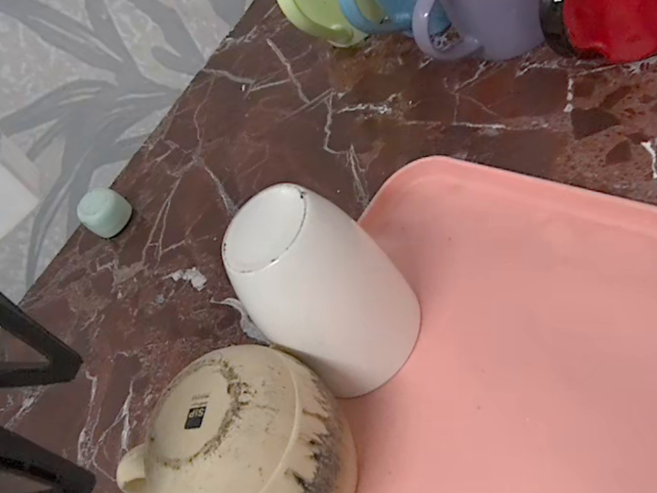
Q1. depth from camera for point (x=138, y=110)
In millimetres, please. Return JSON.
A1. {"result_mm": 777}

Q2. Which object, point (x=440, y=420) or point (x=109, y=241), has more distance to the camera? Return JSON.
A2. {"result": "point (x=109, y=241)"}

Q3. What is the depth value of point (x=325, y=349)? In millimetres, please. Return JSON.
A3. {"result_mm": 333}

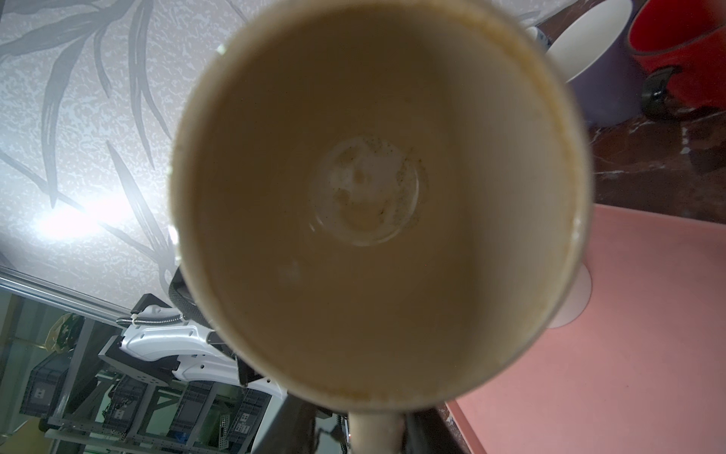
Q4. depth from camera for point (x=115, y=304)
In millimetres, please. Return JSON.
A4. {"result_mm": 677}

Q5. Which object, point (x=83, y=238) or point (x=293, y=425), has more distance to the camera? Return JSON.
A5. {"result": "point (x=83, y=238)"}

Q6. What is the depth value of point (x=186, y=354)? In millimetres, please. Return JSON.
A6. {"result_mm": 382}

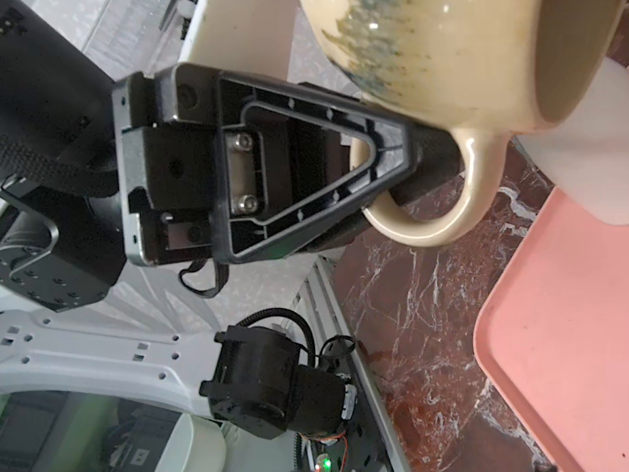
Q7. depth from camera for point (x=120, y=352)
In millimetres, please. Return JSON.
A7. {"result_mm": 460}

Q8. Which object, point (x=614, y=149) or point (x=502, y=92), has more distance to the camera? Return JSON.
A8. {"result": "point (x=614, y=149)"}

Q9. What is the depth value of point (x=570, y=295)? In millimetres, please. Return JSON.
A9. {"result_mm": 295}

